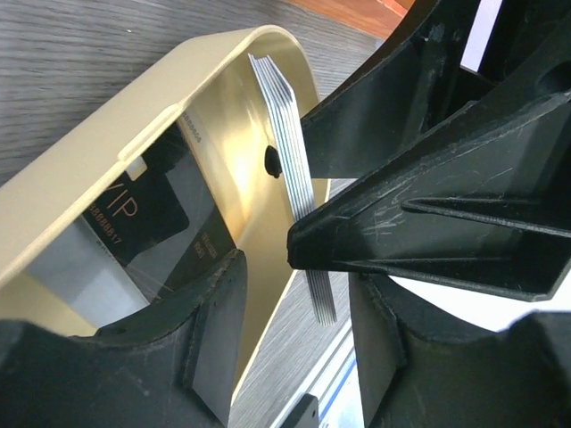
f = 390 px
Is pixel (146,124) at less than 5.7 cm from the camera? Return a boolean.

False

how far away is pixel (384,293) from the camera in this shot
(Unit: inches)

Roughly 3.9 in

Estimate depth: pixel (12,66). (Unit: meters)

Roughly 0.111 m

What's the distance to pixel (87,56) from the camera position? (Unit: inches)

Roughly 5.1 in

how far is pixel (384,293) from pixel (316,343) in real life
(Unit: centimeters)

Roughly 25.2 cm

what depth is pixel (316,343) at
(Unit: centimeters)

Roughly 33.3 cm

